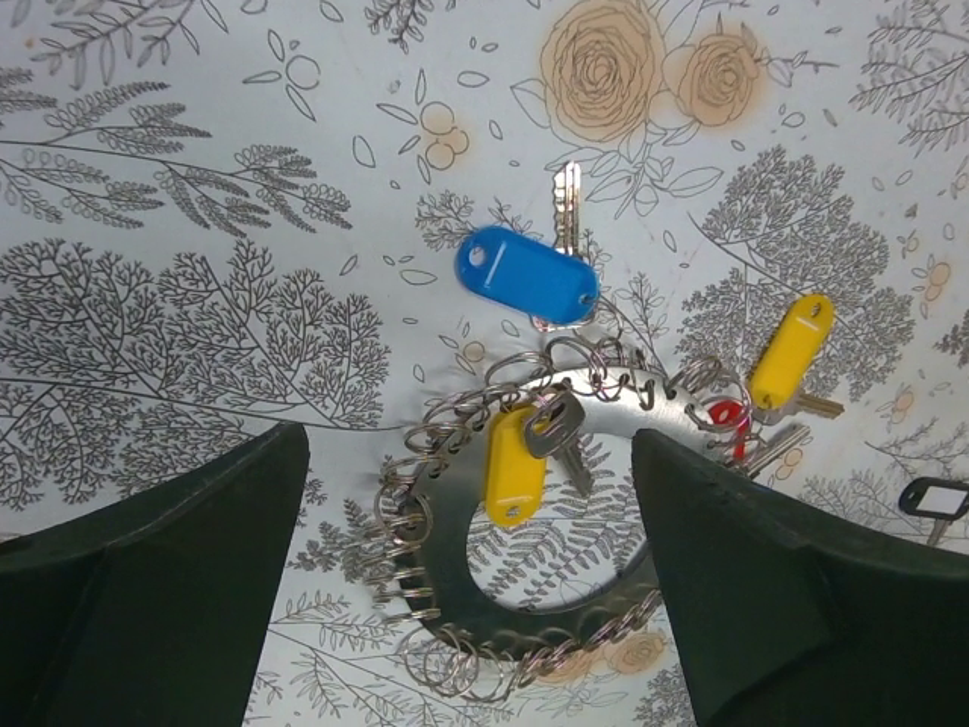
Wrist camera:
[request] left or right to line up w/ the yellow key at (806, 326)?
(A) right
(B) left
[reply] A
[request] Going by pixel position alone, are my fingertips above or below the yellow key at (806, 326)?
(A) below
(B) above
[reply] A
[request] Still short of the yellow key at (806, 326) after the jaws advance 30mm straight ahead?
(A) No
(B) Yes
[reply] B
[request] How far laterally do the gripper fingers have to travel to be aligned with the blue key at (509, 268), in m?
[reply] right: 0.012m
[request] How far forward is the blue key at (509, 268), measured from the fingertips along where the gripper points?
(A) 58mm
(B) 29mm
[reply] A
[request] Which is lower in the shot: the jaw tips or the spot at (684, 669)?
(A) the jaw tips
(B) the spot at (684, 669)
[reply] B
